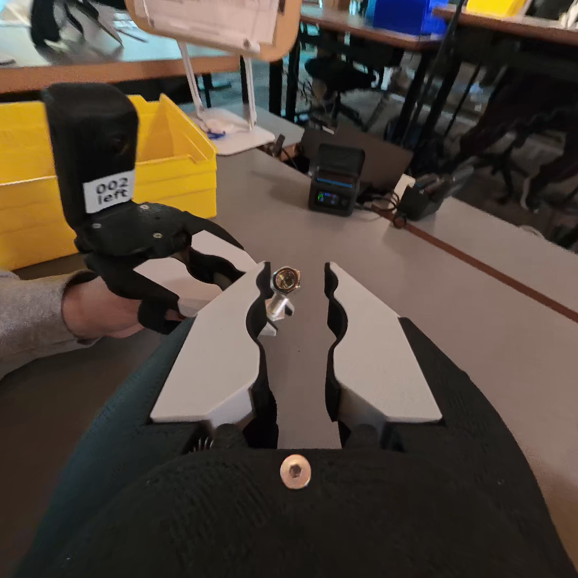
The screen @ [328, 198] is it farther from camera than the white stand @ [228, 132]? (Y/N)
N

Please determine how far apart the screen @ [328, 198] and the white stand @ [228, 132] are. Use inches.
13.2 in

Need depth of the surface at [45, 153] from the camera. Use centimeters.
40.4 cm

